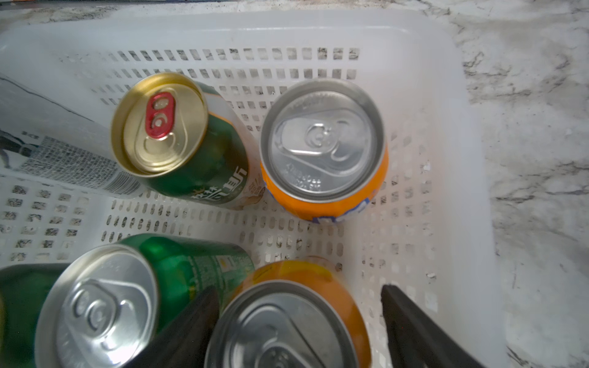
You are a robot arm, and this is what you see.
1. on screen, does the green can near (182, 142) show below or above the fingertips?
above
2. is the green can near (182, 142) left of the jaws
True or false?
true
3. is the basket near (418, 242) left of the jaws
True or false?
false
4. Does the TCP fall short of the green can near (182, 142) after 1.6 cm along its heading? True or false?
true
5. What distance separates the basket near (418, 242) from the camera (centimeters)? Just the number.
10.7
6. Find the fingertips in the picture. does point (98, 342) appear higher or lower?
lower
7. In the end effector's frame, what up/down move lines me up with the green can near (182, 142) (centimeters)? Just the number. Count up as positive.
6.1
